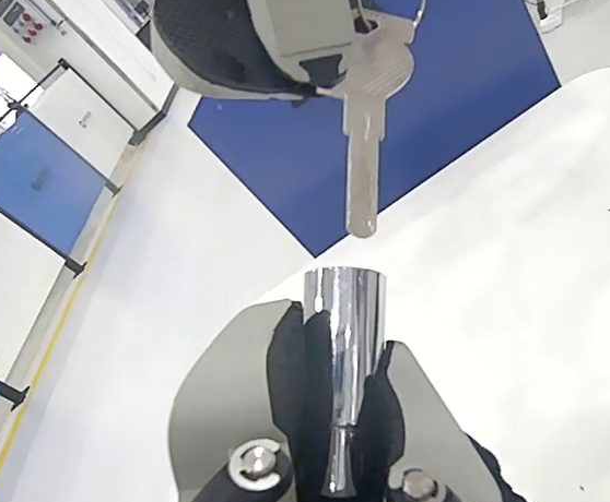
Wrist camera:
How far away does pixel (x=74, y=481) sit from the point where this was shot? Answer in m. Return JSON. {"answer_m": 2.14}
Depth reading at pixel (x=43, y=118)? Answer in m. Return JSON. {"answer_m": 5.36}
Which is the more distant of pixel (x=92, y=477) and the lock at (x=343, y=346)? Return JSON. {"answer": "pixel (x=92, y=477)"}
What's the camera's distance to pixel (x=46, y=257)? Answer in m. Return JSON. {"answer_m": 4.47}
